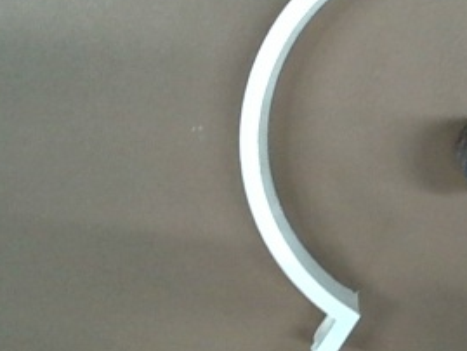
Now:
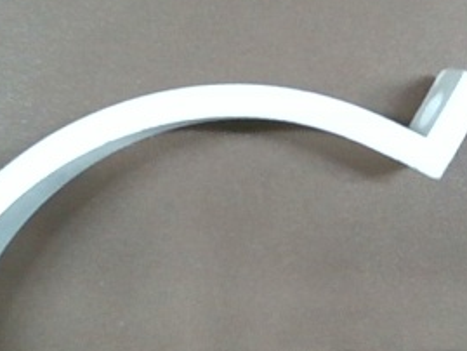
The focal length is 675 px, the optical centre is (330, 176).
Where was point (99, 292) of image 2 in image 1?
[366, 52]
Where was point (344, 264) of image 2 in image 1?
out of view
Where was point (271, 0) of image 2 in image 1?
out of view
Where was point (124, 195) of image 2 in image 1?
out of view
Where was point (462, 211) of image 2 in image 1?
out of view
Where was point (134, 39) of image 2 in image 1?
out of view
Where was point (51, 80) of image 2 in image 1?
out of view
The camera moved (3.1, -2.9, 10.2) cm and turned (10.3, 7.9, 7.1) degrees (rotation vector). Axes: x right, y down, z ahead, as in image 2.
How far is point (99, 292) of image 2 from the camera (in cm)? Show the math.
Same point in image 1: (366, 52)
Lens distortion: small
Without the rotation = (366, 52) rotated by (-10.3, -7.9, -7.1) degrees = (265, 177)
Parallax in x = 265 − 99 = 166 px
Pixels from centre = 265 − 330 = -65 px
Depth = (focal length × move right − pixels from centre × move ahead) / parallax = (675 × 3.1 − (-65) × 10.2) / 166 = (2092.5 − (-663)) / 166 = 2755.5 / 166 = 16.6 cm
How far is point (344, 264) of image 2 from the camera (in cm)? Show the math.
Same point in image 1: out of view, so can't triangulate
Depth ≈ 17.3 cm
